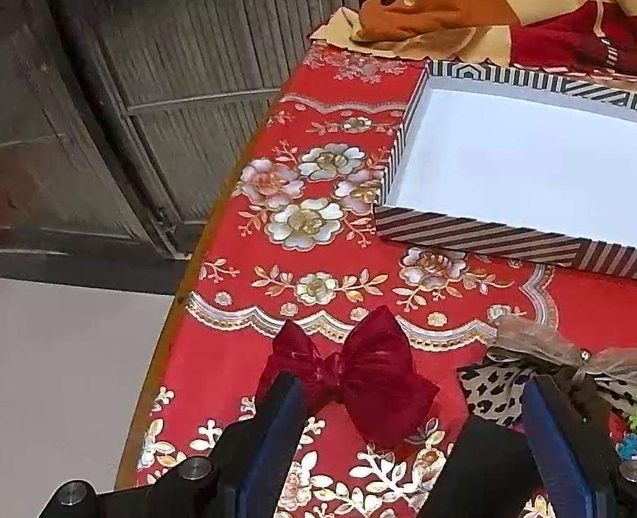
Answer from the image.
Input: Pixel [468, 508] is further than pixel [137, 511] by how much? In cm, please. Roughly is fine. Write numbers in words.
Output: Eleven centimetres.
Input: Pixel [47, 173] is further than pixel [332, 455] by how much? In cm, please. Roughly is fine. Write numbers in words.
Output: One hundred one centimetres.
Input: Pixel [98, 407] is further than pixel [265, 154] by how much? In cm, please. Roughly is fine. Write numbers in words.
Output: Eighty-three centimetres.
